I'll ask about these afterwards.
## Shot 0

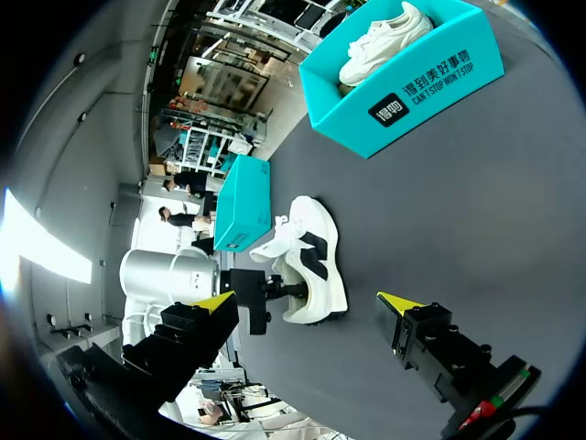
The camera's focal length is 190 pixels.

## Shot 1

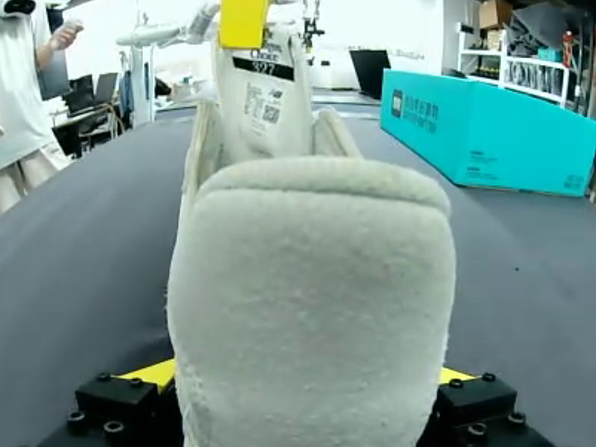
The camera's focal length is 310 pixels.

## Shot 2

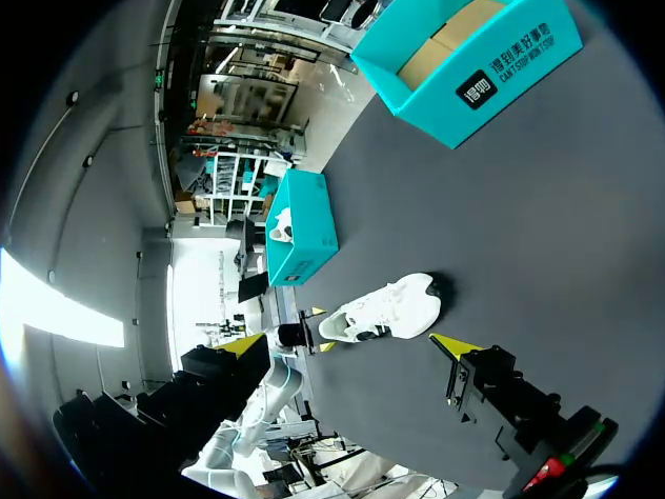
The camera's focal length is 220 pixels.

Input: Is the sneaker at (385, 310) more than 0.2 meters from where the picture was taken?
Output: Yes
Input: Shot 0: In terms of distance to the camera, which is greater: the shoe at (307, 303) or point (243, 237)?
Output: Point (243, 237)
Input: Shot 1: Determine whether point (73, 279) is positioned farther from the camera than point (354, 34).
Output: No
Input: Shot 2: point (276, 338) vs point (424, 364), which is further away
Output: Point (276, 338)
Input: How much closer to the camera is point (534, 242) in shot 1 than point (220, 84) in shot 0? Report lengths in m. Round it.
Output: 3.56 meters
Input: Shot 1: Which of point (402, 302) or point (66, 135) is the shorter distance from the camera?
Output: Point (402, 302)
